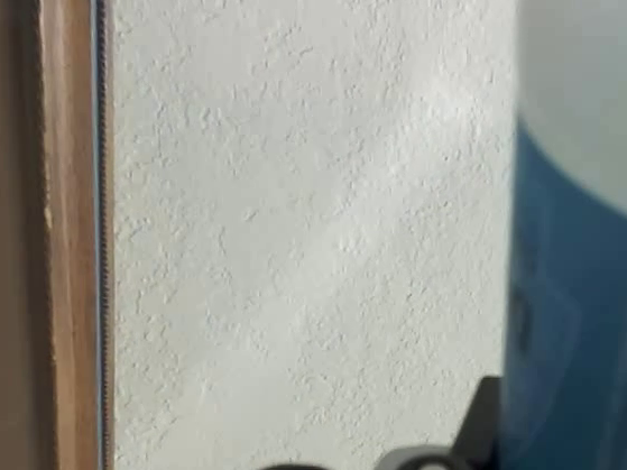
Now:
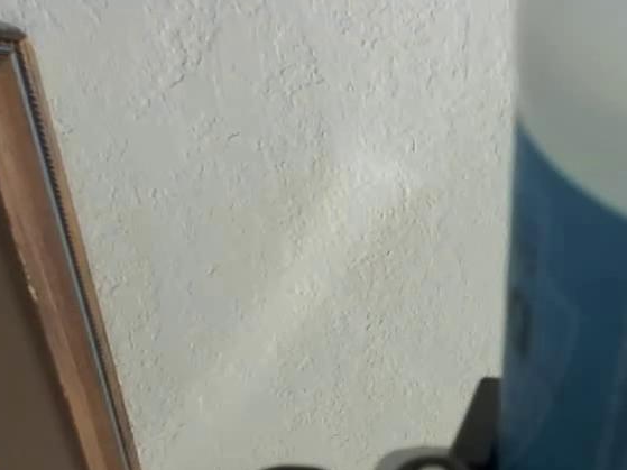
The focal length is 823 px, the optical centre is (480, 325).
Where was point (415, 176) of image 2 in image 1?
[489, 113]
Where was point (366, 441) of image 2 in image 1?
[381, 444]
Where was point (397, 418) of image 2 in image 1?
[422, 417]
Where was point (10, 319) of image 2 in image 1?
[6, 260]
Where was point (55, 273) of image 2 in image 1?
[77, 199]
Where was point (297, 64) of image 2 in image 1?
out of view
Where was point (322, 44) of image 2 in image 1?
out of view
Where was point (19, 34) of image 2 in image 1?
out of view
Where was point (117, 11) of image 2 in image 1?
out of view
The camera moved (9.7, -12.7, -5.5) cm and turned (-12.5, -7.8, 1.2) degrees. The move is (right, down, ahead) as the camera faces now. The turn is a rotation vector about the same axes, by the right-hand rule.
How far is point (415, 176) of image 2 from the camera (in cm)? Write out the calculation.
Same point in image 1: (489, 113)
Lens distortion: small
With the camera's turn undone = (489, 113) rotated by (12.5, 7.8, -1.2) degrees = (601, -99)
Shift in y = -99 - 176 = -275 px
Pixels from centre = -99 - 325 = -424 px
Depth = (focal length × move down - pixels from centre × move ahead) / shift = (823 × (-12.7) - (-424) × (-5.5)) / (-275) = (-10452.1 - 2332) / (-275) = -12784.1 / (-275) = 46.5 cm
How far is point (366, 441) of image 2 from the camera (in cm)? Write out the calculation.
Same point in image 1: (381, 444)
Lens distortion: small
With the camera's turn undone = (381, 444) rotated by (12.5, 7.8, -1.2) degrees = (495, 264)
Shift in y = 264 - 441 = -177 px
Pixels from centre = 264 - 325 = -61 px
Depth = (focal length × move down - pixels from centre × move ahead) / shift = (823 × (-12.7) - (-61) × (-5.5)) / (-177) = (-10452.1 - 335.5) / (-177) = -10787.6 / (-177) = 60.9 cm
